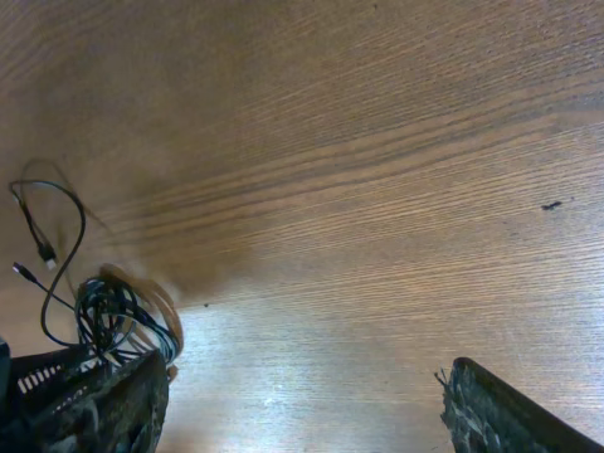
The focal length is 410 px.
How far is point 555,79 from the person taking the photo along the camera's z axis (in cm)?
21.0

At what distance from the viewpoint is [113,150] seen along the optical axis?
35.0 centimetres

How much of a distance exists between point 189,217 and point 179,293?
81mm

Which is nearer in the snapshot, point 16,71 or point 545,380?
point 545,380

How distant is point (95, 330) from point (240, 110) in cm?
28.4

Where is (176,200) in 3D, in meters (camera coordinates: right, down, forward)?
(-0.104, -0.021, 0.341)

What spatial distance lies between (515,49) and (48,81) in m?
0.36

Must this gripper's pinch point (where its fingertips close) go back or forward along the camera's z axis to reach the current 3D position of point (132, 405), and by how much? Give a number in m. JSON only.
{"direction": "back", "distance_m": 0.018}

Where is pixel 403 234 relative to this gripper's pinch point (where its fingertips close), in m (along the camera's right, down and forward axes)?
(0.066, -0.029, 0.177)

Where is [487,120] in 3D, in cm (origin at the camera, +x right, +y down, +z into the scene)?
(10.6, -6.0, 22.9)

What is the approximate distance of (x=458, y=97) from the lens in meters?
0.23

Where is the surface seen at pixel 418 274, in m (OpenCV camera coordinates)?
(0.080, 0.033, 0.278)

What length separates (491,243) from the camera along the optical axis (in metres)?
0.25

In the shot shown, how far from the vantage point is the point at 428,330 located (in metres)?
0.29

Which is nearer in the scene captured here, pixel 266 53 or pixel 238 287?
pixel 266 53

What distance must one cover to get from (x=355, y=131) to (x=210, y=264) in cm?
17.1

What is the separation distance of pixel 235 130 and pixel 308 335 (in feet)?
0.56

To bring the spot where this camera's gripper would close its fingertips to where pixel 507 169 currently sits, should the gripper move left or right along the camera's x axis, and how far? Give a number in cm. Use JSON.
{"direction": "right", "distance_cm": 11.8}

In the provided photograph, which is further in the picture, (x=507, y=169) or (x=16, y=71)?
(x=16, y=71)

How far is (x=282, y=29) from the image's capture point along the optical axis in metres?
0.26

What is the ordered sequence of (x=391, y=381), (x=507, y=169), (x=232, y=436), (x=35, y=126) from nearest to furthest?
(x=507, y=169) → (x=391, y=381) → (x=35, y=126) → (x=232, y=436)

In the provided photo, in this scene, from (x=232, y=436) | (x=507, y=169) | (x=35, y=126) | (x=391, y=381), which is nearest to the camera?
(x=507, y=169)

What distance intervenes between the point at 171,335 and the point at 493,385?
1.227ft

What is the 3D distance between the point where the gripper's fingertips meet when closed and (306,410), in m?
0.30

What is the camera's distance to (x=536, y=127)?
0.22 meters

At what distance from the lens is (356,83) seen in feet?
0.82

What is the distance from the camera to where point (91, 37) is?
320mm
